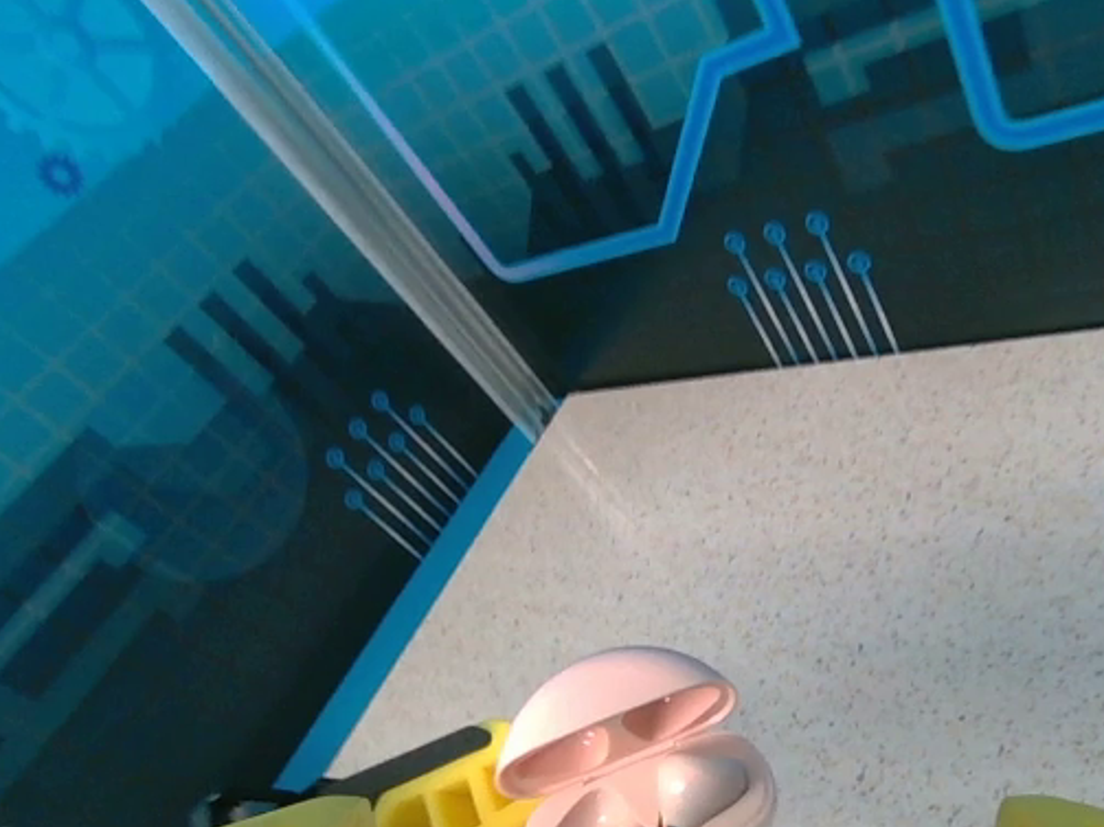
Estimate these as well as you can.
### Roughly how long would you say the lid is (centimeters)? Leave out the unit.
4.1

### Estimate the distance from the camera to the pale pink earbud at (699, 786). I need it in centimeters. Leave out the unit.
15.5

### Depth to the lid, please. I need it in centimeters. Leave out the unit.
15.4

